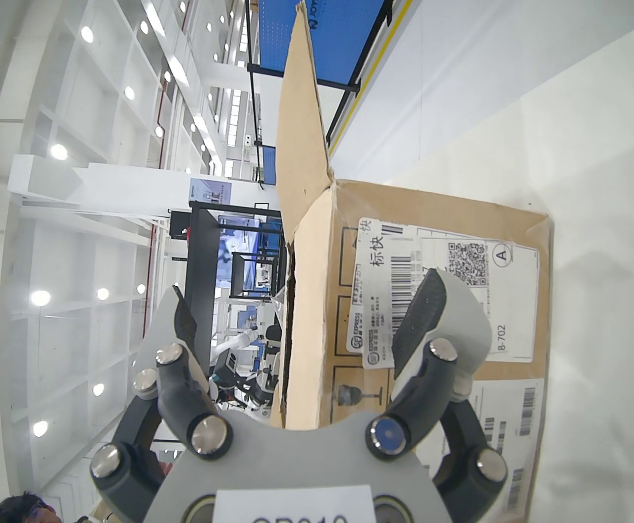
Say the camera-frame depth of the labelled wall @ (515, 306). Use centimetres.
16.1 cm.
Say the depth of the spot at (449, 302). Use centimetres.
8.4 cm.
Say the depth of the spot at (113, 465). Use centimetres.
6.1 cm.
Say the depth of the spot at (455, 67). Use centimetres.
104.7 cm.
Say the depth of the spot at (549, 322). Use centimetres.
16.0 cm.
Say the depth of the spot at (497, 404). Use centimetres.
16.0 cm.
